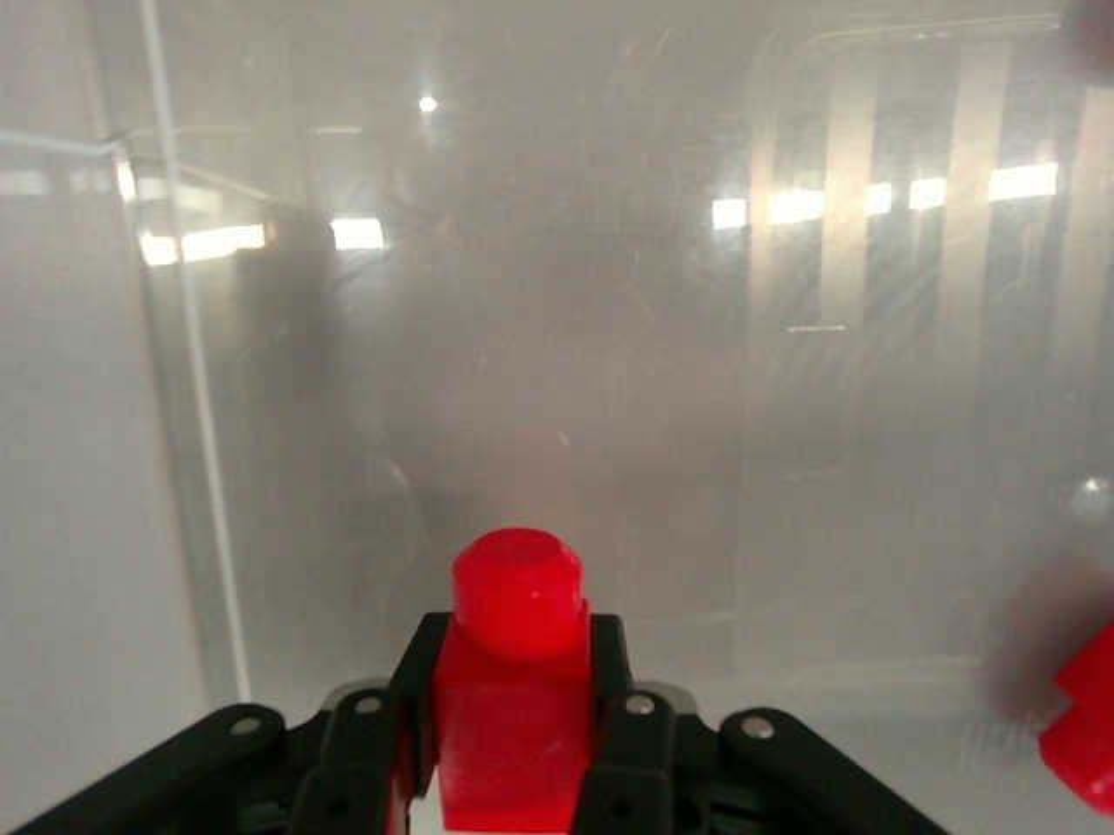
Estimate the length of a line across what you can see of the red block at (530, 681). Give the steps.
True size ≈ 3.0 cm
Edge pixels: (434, 681), (590, 681)
Size in the image = 590 − 434 = 156 px
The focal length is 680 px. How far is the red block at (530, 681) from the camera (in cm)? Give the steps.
Depth = focal length × true size ÷ size in the image = 680 × 3.0 ÷ 156 = 13.1 cm
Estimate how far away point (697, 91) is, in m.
0.160
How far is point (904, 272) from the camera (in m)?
0.171
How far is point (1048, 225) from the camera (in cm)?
16.9
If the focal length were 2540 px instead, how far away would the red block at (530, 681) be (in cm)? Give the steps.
Depth = focal length × true size ÷ size in the image = 2540 × 3.0 ÷ 156 = 48.8 cm
